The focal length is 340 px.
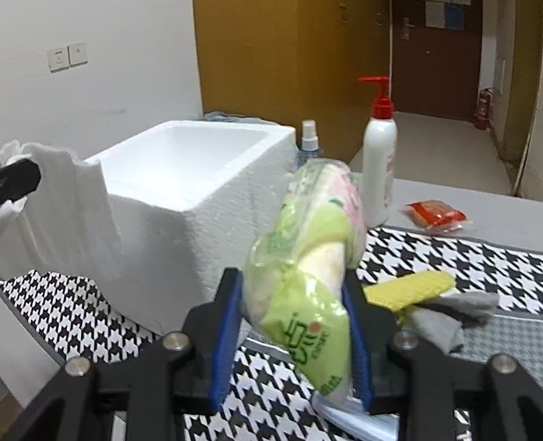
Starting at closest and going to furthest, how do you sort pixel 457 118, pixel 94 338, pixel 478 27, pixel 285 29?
1. pixel 94 338
2. pixel 285 29
3. pixel 478 27
4. pixel 457 118

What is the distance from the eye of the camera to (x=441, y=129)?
3.026 meters

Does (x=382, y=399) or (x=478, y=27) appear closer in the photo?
(x=382, y=399)

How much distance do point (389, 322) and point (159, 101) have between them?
62.51 inches

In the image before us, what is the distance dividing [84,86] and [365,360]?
53.76 inches

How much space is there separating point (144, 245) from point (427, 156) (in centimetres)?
267.4

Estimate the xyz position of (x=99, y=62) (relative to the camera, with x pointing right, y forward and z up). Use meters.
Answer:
(-0.695, 1.101, 0.607)

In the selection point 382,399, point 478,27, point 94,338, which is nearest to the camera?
point 382,399

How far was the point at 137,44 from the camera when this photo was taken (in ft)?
4.052

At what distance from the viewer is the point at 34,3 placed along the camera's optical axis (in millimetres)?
758

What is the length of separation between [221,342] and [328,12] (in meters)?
1.884

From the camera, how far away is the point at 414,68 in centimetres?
323.7

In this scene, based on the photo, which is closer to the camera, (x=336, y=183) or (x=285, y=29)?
(x=336, y=183)

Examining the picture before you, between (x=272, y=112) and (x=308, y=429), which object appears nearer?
(x=308, y=429)

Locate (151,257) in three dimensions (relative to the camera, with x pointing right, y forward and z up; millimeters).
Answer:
(-88, 237, -28)

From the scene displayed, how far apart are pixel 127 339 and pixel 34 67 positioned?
1.087m

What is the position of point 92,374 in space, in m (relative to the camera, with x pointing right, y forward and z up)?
(-0.045, 0.069, -0.039)

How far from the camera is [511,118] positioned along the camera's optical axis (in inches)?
83.36

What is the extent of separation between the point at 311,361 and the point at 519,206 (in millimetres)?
539

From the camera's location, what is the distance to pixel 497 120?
2.571 m

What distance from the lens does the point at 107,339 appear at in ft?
1.010

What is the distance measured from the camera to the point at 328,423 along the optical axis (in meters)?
0.226

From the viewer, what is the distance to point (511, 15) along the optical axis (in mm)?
1836
